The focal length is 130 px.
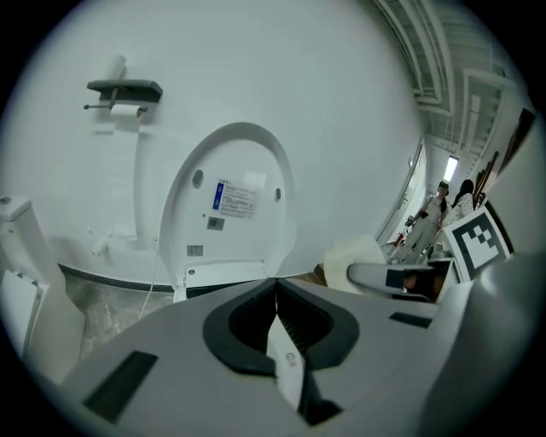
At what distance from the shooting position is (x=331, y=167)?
0.706 m

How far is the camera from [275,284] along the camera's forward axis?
99 millimetres

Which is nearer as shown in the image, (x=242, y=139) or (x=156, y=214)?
(x=242, y=139)

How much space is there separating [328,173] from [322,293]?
778 millimetres

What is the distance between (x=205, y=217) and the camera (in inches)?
13.85

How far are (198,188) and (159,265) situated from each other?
23.05 inches

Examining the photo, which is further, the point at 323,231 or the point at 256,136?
the point at 323,231

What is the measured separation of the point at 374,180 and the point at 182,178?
1.361 metres

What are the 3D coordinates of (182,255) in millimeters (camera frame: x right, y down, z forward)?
(-282, 116, 339)

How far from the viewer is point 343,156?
2.293 ft

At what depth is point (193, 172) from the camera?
292 mm

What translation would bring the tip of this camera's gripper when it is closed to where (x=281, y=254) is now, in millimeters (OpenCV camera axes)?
(21, 95, 395)

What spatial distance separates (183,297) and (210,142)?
45.9cm

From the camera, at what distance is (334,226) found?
1023 millimetres

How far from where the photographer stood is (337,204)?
897mm

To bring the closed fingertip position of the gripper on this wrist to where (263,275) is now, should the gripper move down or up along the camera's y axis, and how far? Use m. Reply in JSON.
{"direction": "down", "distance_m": 0.181}

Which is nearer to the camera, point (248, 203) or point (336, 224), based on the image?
point (248, 203)

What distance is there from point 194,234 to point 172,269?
0.135m

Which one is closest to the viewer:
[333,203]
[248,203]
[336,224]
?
[248,203]

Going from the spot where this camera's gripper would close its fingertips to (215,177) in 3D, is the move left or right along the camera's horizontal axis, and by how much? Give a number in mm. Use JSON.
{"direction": "left", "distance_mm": 173}

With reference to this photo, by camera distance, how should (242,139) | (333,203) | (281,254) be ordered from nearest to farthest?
(242,139)
(281,254)
(333,203)

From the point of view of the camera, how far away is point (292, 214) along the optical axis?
46.0 cm

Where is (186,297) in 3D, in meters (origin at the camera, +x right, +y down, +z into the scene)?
(-0.270, 0.246, 0.315)

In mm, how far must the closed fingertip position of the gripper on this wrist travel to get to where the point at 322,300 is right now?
47

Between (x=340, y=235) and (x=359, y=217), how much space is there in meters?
0.283

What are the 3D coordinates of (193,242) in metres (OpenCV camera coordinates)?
(-0.244, 0.076, 0.350)

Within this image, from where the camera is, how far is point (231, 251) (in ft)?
1.415
